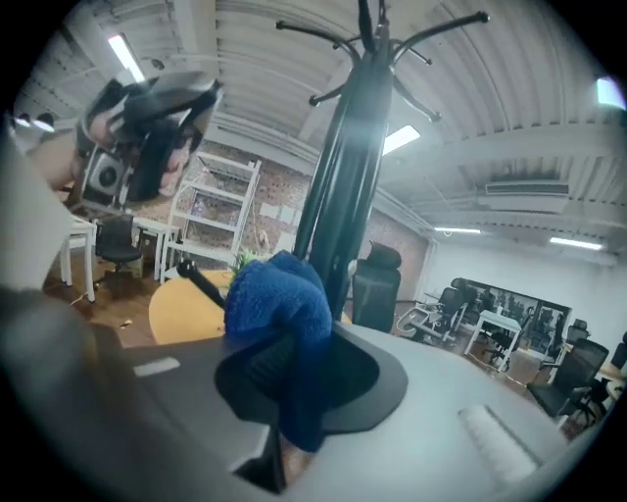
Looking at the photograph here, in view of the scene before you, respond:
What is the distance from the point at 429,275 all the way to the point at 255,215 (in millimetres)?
5417

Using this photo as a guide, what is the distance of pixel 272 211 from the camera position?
8.589 feet

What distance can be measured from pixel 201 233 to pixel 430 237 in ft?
20.289

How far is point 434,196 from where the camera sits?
282.7cm

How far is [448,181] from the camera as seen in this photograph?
2158mm

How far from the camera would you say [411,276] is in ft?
14.878

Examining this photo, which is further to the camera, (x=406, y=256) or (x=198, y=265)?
(x=406, y=256)

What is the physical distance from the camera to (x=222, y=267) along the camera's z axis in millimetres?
2390

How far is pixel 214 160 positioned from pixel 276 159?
45.87 inches

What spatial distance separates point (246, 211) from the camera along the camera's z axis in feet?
7.952

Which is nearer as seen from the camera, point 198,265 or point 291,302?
point 291,302

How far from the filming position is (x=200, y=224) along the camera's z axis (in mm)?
2150

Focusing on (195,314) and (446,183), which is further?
(446,183)

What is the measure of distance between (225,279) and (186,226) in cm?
209.5

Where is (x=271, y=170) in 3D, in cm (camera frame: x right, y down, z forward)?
(-84.1, -143.7, 249.4)

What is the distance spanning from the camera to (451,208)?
2.423 m

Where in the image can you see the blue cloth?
[277, 299]

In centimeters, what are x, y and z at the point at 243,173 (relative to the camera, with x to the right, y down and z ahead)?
(-112.8, -113.9, 198.1)
